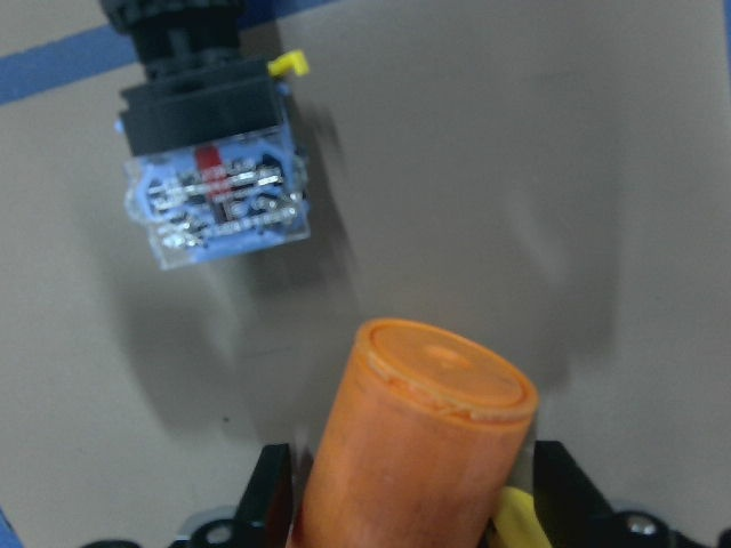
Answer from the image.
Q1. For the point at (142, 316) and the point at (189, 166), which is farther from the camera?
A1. the point at (142, 316)

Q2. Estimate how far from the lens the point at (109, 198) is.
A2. 13.5 cm

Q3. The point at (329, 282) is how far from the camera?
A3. 14.5 cm

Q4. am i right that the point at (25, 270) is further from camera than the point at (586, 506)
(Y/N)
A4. Y

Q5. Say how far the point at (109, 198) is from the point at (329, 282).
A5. 6.0 cm

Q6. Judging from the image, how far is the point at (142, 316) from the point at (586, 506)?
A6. 11.8 cm

